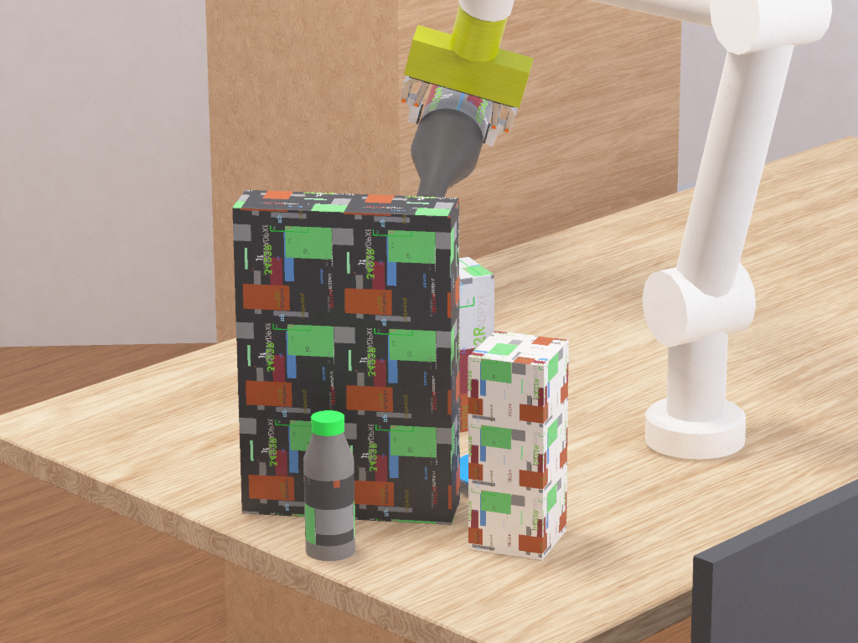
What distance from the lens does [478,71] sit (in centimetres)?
304.9

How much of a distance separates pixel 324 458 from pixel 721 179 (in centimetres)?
47.5

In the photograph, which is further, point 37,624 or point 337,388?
point 37,624

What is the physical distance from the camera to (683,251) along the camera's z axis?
2.721m

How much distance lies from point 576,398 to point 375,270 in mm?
456

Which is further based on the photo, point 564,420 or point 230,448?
point 230,448

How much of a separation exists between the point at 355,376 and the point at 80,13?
9.636ft

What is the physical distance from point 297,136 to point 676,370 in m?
1.257

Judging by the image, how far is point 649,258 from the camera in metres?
3.378

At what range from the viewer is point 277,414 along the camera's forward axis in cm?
261.3

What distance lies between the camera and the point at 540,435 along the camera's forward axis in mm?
2506

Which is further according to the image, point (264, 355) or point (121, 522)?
point (121, 522)

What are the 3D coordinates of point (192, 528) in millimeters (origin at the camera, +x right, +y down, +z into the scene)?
(-226, 198, 2647)

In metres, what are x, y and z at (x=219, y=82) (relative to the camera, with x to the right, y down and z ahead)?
(-0.301, -0.345, 3.998)

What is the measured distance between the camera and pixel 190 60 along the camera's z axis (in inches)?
213.68

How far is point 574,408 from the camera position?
2.909 meters

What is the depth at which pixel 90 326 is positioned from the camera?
18.384 feet
